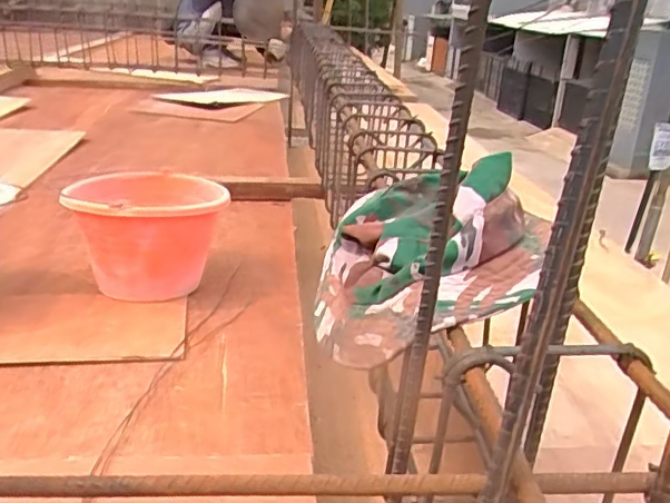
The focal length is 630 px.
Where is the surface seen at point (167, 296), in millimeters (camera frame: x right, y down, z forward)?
(-273, 74, 1029)

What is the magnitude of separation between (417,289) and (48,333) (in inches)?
25.05

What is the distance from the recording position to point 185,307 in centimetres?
102.8

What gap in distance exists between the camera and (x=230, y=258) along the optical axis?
1.228 meters

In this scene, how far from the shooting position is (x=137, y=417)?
0.745 meters

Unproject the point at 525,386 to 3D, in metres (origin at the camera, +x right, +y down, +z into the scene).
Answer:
(0.085, 0.060, 0.281)

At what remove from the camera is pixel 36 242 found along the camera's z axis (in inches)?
48.73

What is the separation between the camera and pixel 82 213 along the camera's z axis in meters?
0.971

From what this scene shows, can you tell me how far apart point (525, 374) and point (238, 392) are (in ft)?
1.921

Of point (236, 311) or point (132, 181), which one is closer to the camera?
point (236, 311)

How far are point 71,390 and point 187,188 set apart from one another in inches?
18.01

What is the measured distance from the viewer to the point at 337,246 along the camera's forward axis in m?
0.612

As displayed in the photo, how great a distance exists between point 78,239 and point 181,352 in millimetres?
475

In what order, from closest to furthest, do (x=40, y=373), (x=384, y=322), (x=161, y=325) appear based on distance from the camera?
(x=384, y=322) → (x=40, y=373) → (x=161, y=325)

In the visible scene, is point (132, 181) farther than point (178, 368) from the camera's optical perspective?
Yes

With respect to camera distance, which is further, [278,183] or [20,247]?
[278,183]

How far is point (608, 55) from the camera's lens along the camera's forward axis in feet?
0.757

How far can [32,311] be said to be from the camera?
3.198ft

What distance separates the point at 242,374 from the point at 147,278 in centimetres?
26.2

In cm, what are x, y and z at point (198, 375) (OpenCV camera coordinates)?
(-18.3, 16.6, 84.5)

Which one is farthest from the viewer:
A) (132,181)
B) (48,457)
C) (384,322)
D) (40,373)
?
(132,181)

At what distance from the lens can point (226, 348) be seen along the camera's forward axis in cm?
90.5

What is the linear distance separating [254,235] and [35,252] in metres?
0.434
